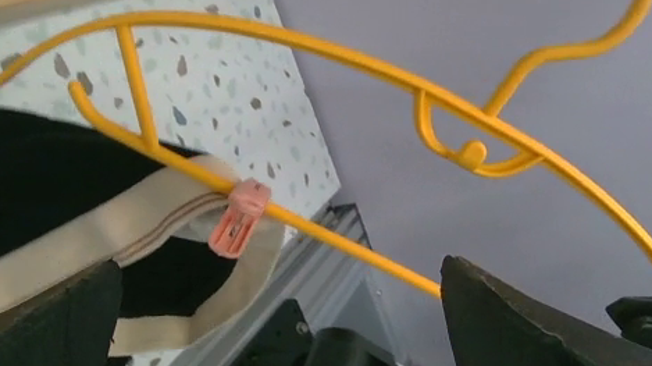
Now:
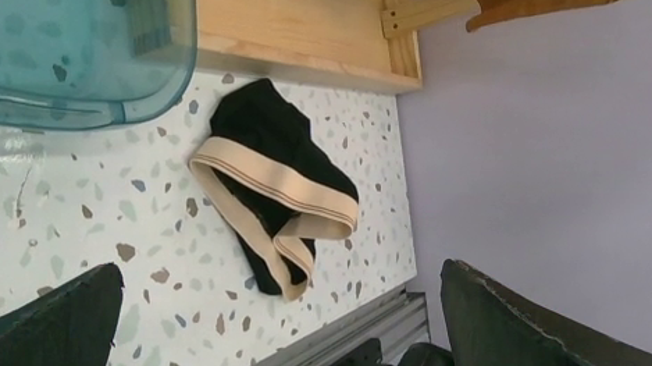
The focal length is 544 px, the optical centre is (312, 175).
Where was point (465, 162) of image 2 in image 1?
[367, 36]
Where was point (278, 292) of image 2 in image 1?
hidden
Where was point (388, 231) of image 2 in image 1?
[285, 154]
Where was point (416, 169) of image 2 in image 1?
[310, 56]
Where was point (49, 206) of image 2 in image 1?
out of view
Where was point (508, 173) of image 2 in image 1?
[424, 42]
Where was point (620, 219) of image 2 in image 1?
[578, 80]
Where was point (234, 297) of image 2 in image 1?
out of view
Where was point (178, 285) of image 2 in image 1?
out of view
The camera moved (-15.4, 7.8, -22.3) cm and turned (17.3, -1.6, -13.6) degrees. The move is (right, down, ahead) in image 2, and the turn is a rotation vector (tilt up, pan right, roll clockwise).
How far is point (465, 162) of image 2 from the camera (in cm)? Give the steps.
In image 1: (367, 36)
Lens distortion: small
With the camera's turn undone = (367, 36) rotated by (-17.3, 1.6, 13.6) degrees = (392, 220)
Disparity in x = 392 - 465 = -73 px
Pixels from centre = 392 - 312 = 80 px
Depth = (focal length * move right - pixels from centre * move ahead) / disparity = (544 * (-15.4) - 80 * (-22.3)) / (-73) = (-8377.6 - (-1784)) / (-73) = -6593.6 / (-73) = 90.3 cm
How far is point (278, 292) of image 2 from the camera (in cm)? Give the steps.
In image 1: hidden, so can't triangulate
Depth by eye: about 59.7 cm
